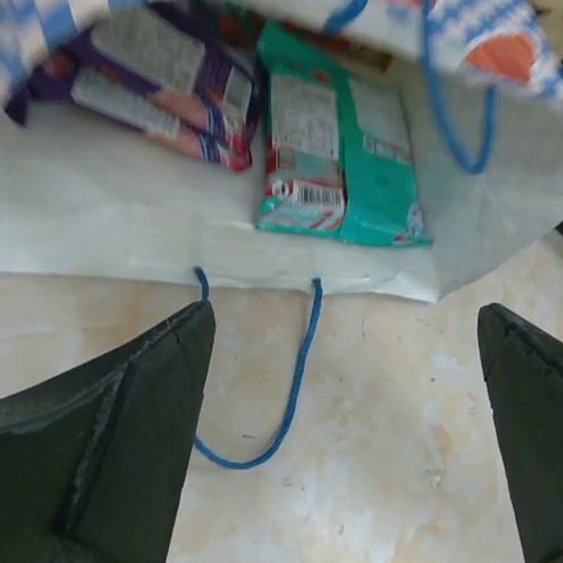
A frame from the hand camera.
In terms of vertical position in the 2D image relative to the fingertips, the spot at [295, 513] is further down.
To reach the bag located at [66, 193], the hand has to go left.
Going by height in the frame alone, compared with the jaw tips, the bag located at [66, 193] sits higher.
